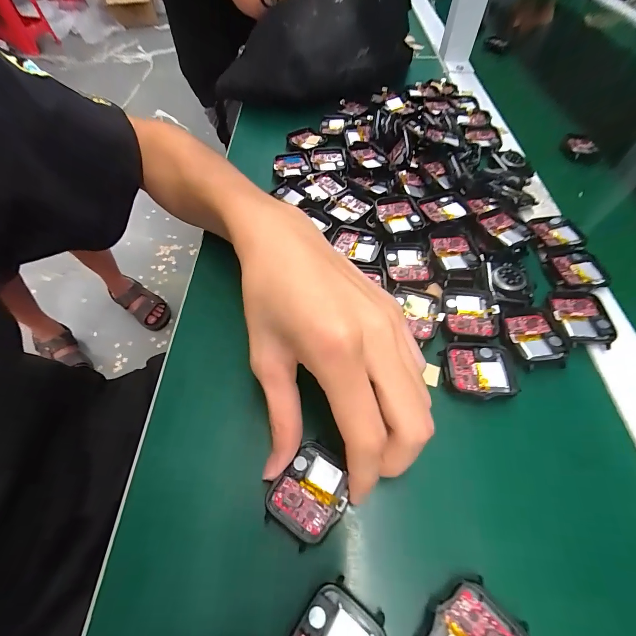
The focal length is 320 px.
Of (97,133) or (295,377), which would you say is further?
(97,133)

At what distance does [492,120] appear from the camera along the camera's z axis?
0.387m

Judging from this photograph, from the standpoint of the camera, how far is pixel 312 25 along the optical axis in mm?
393

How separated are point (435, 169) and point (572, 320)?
0.596 ft

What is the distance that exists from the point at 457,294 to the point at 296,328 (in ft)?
0.492

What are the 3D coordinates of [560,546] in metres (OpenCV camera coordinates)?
(0.134, 0.126, 0.179)

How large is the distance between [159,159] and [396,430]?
0.298 meters

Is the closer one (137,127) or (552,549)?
(552,549)

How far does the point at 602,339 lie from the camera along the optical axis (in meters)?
0.225

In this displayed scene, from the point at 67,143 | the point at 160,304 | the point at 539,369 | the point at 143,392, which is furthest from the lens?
the point at 160,304

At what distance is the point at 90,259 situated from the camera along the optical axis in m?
1.019

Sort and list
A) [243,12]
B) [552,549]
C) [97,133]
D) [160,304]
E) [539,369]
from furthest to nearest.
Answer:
[160,304] > [243,12] > [97,133] > [539,369] > [552,549]

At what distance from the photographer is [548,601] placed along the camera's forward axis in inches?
6.59

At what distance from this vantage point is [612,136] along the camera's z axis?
0.784 metres

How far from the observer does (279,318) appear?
0.162 metres

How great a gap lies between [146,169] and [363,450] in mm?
315

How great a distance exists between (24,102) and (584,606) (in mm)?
447

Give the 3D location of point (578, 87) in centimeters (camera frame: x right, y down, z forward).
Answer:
(60.1, -53.1, 74.8)

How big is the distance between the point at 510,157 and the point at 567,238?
119mm

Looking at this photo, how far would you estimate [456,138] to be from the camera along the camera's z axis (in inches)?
13.15

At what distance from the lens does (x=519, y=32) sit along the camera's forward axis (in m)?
1.488

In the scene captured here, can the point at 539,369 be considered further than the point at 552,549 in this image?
Yes

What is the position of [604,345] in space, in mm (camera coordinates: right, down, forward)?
(198, 19, 224)
